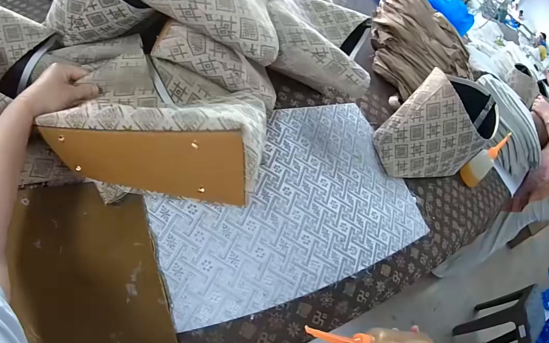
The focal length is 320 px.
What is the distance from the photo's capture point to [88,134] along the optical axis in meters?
0.329

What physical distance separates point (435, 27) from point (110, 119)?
0.870 meters

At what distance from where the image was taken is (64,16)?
365 mm

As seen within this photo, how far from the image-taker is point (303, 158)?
0.624 meters

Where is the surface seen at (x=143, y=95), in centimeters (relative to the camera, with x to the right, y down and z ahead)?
(-20.8, -12.2, 47.2)

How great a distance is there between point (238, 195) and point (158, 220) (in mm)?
164

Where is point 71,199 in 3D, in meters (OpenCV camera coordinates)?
(-0.290, 0.049, 0.398)

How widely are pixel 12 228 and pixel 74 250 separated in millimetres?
103

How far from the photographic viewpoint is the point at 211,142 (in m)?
0.320

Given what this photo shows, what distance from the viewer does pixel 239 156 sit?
1.083ft

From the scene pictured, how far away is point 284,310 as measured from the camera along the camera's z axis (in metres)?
0.451

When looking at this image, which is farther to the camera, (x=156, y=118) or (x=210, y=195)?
(x=210, y=195)

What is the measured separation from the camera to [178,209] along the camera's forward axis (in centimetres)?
47.2

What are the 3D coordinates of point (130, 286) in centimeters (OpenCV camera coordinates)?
(-17.9, 15.8, 37.4)

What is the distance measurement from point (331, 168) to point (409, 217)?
20.9cm

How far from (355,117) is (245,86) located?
336mm

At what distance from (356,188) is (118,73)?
485 millimetres

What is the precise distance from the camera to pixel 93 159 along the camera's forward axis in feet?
1.168

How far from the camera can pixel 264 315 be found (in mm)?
437
